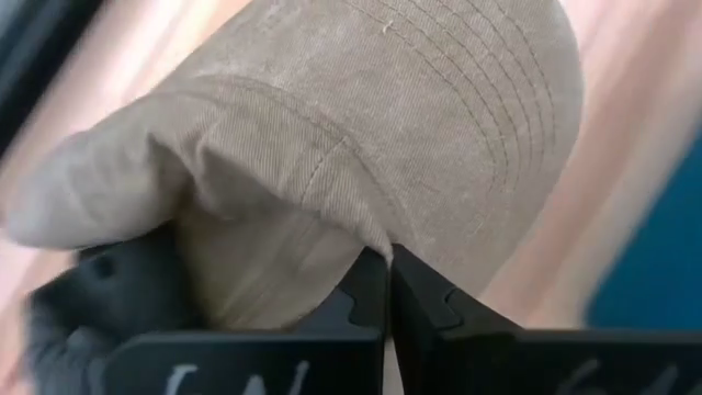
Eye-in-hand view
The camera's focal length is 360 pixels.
Operator: When you look at this photo, can you tell me which of the two, the point at 625,199 or the point at 490,128, is positioned farther away from the camera that took it?
Robot: the point at 625,199
Operator: what's the real distance the point at 490,128 to the point at 97,72
Roughly is fine.
Robot: 188 millimeters
Operator: Say the depth of the point at 282,193. Roughly is fine.
Robot: 110 millimeters
Operator: what's the real distance the point at 282,193 to the point at 548,116
Roughly is fine.
Robot: 102 millimeters
Operator: Please determine whether the point at 392,149 is closer to the camera than the point at 97,72. Return a boolean.
Robot: true
Operator: Looking at this photo, what's the depth of the point at 548,116? Roughly is fine.
Robot: 132 millimeters
